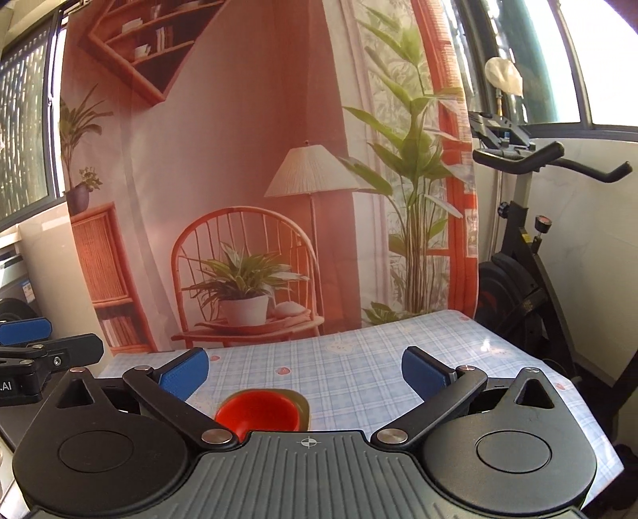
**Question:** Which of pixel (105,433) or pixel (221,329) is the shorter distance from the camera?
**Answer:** Pixel (105,433).

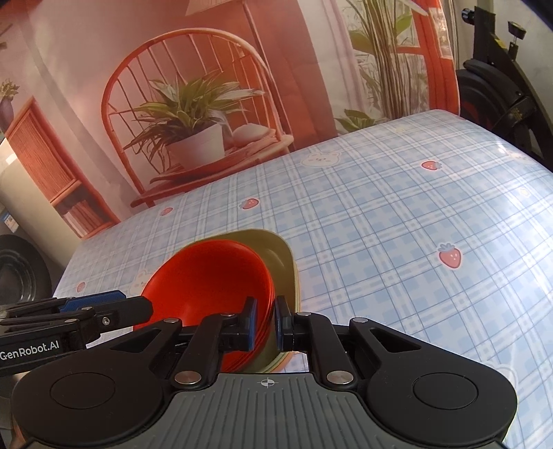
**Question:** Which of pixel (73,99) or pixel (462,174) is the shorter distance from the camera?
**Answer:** Pixel (462,174).

